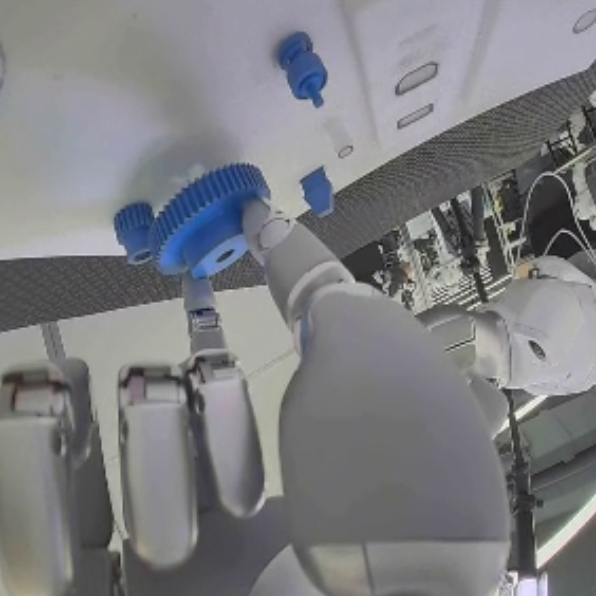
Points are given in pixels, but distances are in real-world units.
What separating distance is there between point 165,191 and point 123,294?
0.507 ft

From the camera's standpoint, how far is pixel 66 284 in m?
0.168

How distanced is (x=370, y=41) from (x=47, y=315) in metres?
0.274

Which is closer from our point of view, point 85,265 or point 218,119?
point 218,119

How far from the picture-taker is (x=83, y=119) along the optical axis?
7.2 cm

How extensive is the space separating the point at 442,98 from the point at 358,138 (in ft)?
0.201

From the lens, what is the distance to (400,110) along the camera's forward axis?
0.514 ft

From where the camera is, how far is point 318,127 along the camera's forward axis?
15.3 cm

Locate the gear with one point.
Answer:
(212, 216)

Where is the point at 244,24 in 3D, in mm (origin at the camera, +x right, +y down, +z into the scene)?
(-15, -71, 76)

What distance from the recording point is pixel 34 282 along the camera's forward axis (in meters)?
0.139

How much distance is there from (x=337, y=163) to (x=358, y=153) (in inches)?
0.67

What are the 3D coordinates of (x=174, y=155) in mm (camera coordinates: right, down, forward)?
(-55, -53, 117)

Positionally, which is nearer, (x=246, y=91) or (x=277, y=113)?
(x=246, y=91)

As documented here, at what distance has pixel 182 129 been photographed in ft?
0.348

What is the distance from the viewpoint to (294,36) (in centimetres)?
8.8

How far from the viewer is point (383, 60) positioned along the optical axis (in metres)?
0.111

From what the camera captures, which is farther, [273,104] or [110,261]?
[110,261]
